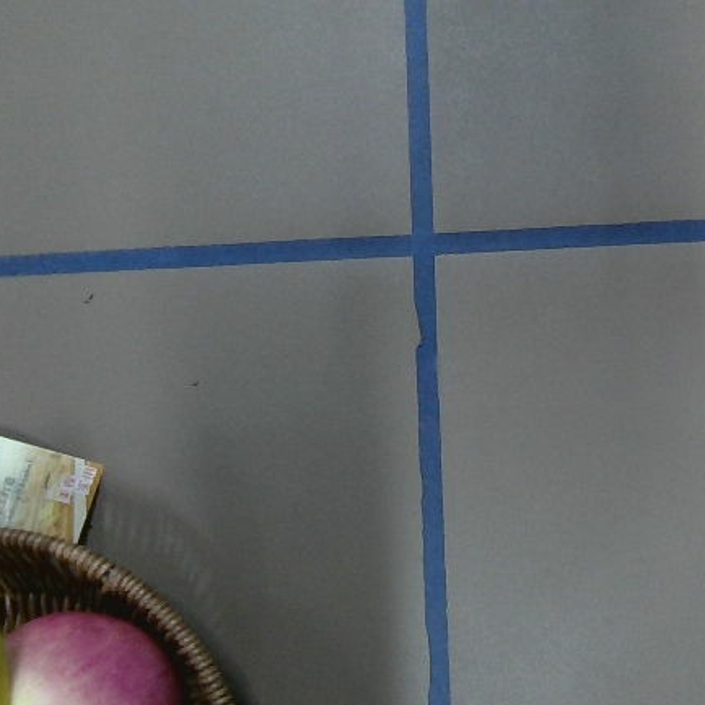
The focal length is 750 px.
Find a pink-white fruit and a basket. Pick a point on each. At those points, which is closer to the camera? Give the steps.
Pink-white fruit: pixel (93, 696), depth: about 27.9 cm
Basket: pixel (31, 573), depth: about 33.4 cm
Depths: 27.9 < 33.4
Answer: pink-white fruit
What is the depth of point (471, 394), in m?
0.348
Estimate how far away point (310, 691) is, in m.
0.349
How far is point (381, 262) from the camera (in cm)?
35.0
